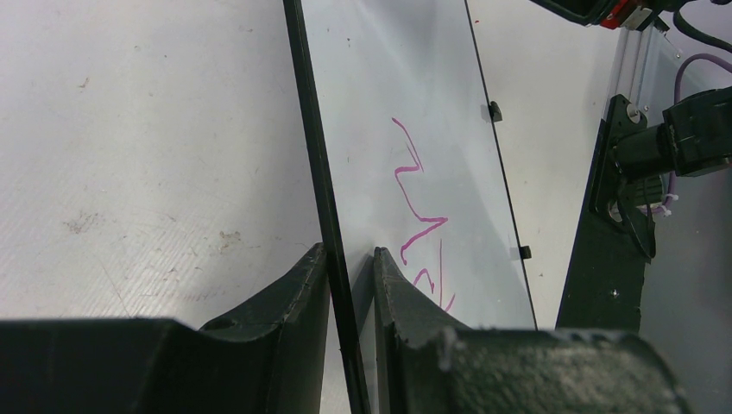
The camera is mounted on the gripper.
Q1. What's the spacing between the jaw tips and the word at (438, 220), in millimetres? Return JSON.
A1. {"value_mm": 85}

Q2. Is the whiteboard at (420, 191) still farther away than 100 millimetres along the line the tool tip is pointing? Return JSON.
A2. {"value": false}

